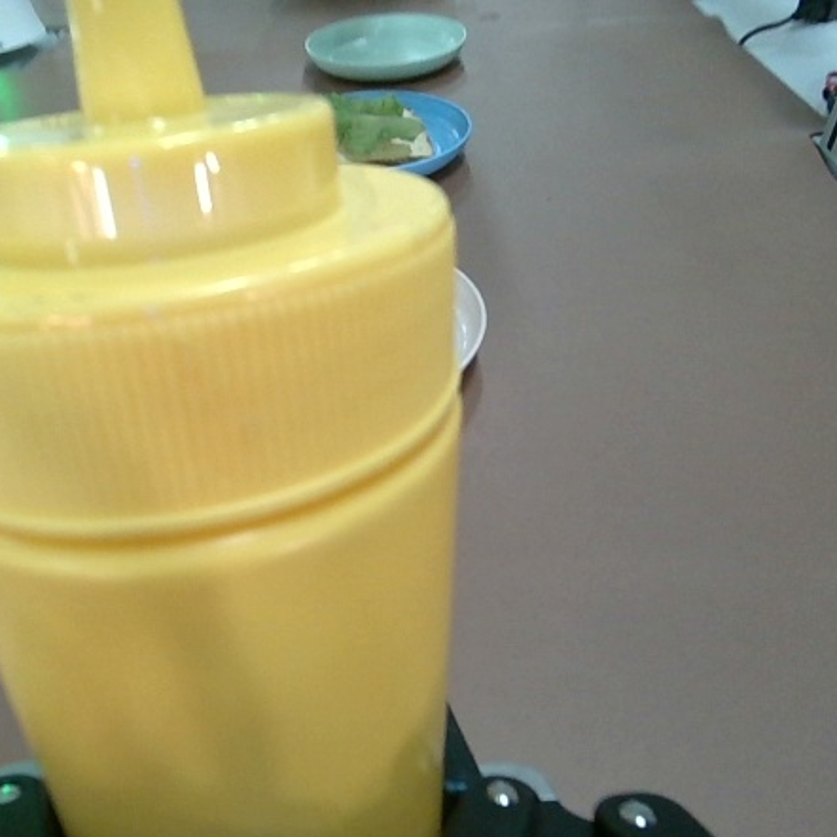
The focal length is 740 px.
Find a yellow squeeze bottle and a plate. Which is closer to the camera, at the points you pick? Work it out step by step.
Yellow squeeze bottle: at (167, 360), depth ≈ 5.8 cm
Plate: at (389, 46), depth ≈ 92.4 cm
Comparison: 5.8 < 92.4
Closer: yellow squeeze bottle
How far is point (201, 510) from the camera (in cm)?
6.4
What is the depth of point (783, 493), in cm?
37.8
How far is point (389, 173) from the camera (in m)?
0.085
